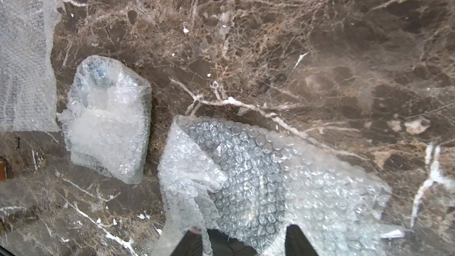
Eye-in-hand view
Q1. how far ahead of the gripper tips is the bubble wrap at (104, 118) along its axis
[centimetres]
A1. About 16.6 centimetres along the axis.

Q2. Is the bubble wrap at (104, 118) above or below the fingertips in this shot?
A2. The bubble wrap at (104, 118) appears above the fingertips in the shot.

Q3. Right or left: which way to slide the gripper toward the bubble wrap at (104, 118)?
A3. Left, no doubt.

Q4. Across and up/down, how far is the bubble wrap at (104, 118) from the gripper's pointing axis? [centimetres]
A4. Move the gripper 17.5 centimetres to the left and 2.5 centimetres down.

